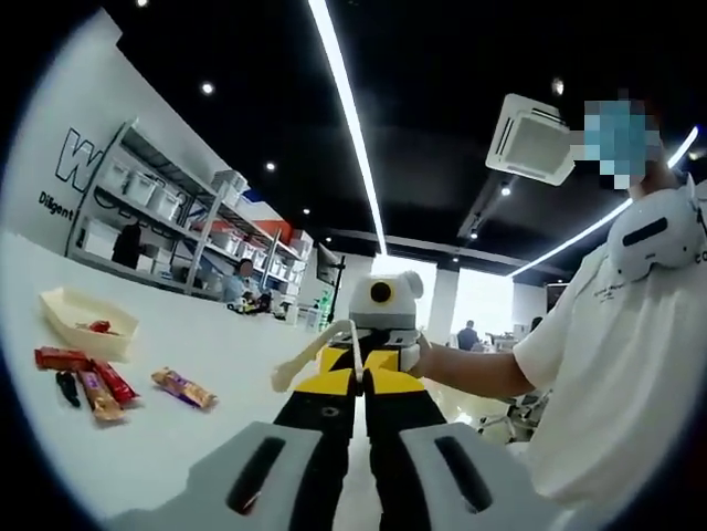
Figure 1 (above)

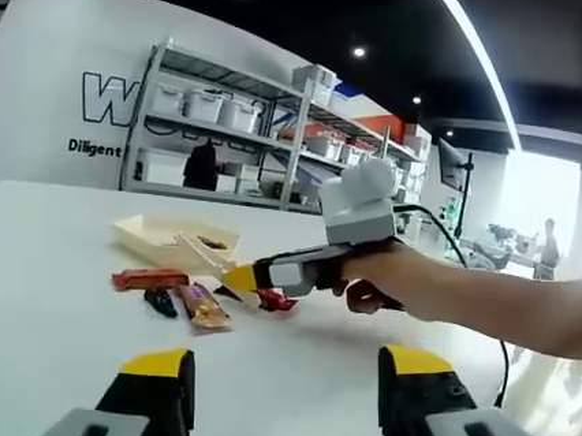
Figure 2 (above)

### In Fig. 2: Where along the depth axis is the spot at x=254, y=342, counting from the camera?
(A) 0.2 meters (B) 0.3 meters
(A)

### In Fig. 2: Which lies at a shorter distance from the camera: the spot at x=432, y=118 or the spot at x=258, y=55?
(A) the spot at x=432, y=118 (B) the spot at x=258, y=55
(B)

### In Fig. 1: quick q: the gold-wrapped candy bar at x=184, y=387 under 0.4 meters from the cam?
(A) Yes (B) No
(A)

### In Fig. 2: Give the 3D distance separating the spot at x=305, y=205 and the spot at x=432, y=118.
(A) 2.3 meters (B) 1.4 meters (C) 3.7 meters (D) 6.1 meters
(C)

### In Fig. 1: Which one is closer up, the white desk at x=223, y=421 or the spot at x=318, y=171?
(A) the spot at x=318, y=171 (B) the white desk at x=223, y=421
(B)

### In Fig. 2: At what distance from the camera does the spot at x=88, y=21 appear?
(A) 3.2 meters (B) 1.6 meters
(B)

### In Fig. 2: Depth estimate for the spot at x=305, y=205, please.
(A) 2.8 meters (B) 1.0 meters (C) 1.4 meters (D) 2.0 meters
(A)

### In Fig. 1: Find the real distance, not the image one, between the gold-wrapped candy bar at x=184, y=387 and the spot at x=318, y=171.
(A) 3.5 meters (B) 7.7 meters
(A)

